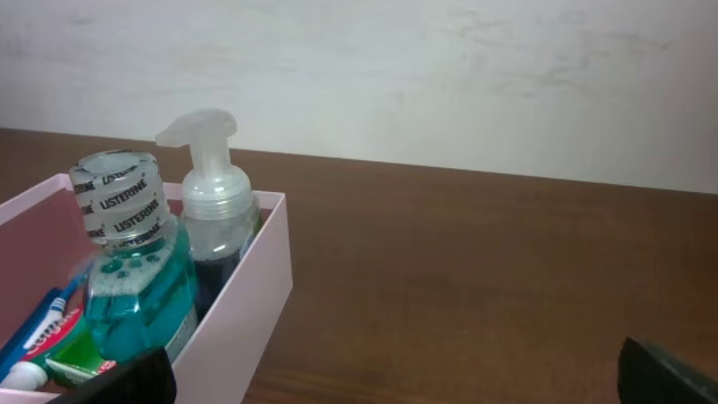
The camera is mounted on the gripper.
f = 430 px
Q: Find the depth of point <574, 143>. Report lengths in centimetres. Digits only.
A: 56.7
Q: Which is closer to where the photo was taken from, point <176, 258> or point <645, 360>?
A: point <645, 360>
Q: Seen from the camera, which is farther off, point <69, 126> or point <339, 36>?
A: point <69, 126>
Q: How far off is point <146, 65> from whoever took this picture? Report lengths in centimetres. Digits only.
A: 62.7
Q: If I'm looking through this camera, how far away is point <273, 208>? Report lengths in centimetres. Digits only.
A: 33.6
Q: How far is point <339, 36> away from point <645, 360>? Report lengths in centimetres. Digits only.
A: 54.3
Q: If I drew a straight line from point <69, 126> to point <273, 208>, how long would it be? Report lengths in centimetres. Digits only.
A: 55.1
